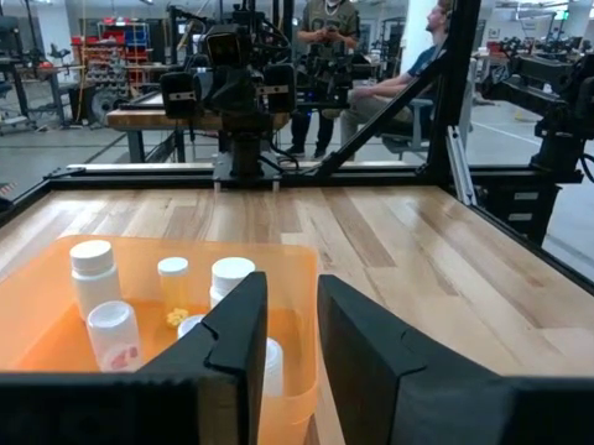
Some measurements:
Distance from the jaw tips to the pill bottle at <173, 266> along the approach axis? I'd say 8.9 inches.
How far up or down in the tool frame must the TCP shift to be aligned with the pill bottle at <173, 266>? The gripper should go 4.0 inches down.
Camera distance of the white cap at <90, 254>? 14.2 inches.
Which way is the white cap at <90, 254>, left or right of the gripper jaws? Hmm, left.
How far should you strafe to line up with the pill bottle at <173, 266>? 3.5 inches left, approximately.
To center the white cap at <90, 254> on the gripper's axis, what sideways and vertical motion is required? It's 6.5 inches left and 3.6 inches down.
